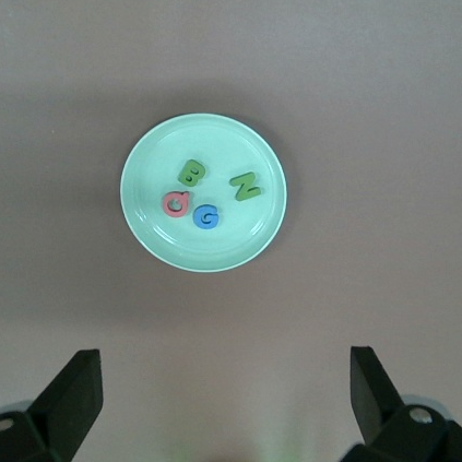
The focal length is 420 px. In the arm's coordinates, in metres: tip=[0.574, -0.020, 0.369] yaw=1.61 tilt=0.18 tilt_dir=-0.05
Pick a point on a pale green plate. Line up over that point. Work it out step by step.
Pale green plate: pixel (147, 234)
Where the gripper would land: (246, 163)
Offset right in the image ~ -0.124 m
Offset up in the image ~ -0.086 m
Image right, in the arm's axes = (cos(yaw), sin(yaw)) = (cos(1.61), sin(1.61)) = (-0.039, 0.999)
Image up, in the arm's axes = (-sin(yaw), cos(yaw)) = (-0.999, -0.039)
Move = offset right * image right + offset up * image up = -0.124 * (-0.039, 0.999) + (-0.086) * (-0.999, -0.039) = (0.091, -0.121) m
Goal = tip + move = (0.574, -0.020) + (0.091, -0.121) = (0.665, -0.141) m
Length of the move = sqrt(0.091**2 + (-0.121)**2) = 0.151 m
Lined up to begin with (within 0.02 m)? 0.151 >= 0.02, so no
